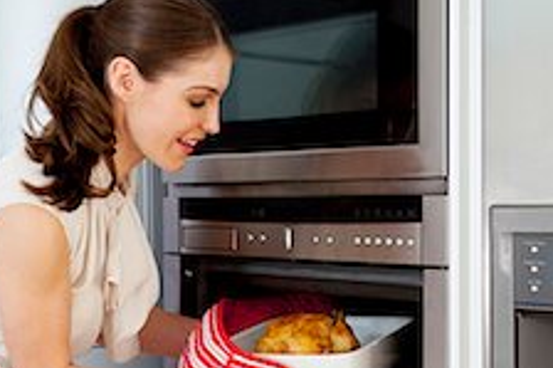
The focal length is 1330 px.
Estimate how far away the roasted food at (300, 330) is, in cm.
170.3
